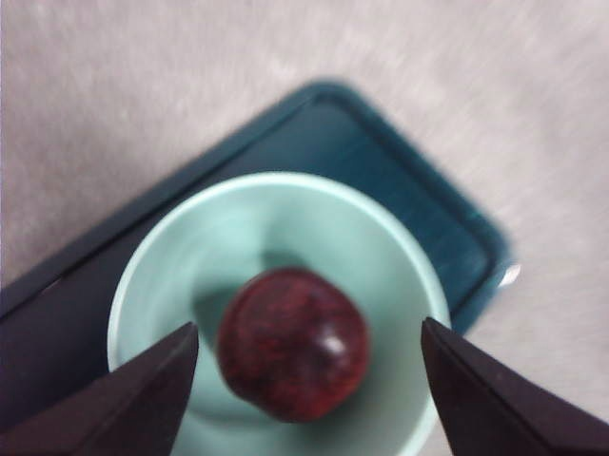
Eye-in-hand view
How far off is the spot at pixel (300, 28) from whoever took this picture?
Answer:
Around 28.5 cm
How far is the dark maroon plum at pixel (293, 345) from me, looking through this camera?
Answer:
Around 15.2 cm
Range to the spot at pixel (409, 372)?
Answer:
Around 17.7 cm
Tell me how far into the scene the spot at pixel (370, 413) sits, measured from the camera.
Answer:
Around 18.2 cm
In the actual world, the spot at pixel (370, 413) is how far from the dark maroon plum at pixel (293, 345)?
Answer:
Around 5.7 cm
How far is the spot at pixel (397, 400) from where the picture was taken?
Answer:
Around 17.6 cm
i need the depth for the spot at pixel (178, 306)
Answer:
Around 19.0 cm
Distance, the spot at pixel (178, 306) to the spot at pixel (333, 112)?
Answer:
Around 14.6 cm
